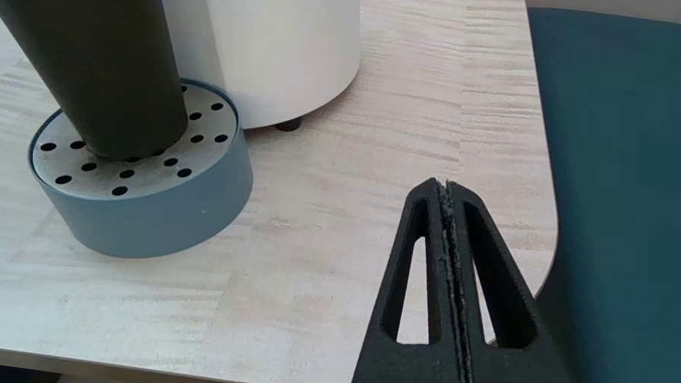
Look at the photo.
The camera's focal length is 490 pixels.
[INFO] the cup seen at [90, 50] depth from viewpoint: 24.4 cm.
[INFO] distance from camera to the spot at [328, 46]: 36.0 cm.
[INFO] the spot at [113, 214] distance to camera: 27.1 cm.
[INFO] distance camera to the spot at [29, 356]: 25.8 cm.
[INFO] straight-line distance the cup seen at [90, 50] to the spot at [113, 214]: 8.3 cm.
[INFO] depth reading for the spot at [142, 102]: 27.4 cm.
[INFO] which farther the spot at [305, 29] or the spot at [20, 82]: The spot at [20, 82].
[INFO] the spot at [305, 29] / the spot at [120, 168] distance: 14.7 cm.
